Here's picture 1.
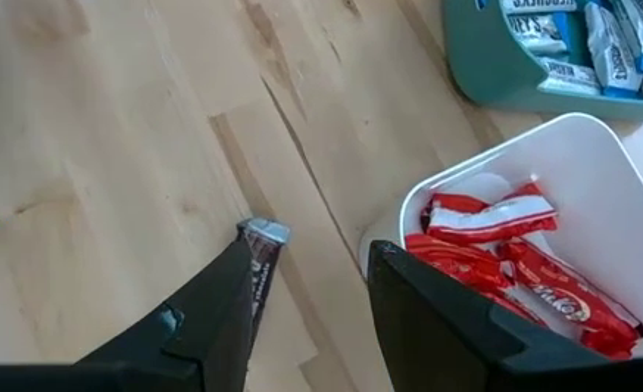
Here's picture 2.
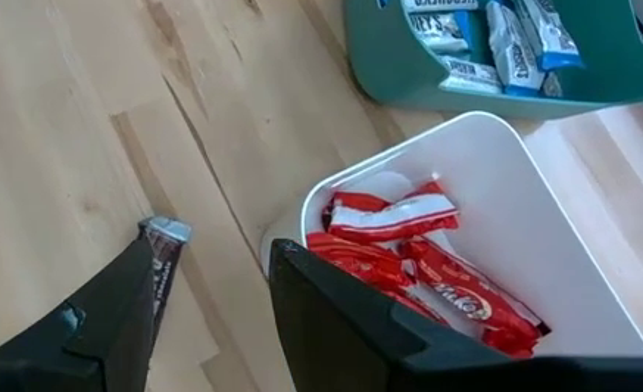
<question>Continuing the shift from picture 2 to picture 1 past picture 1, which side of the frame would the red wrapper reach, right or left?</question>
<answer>Right.</answer>
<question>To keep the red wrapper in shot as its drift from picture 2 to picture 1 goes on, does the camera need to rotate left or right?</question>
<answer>Right.</answer>
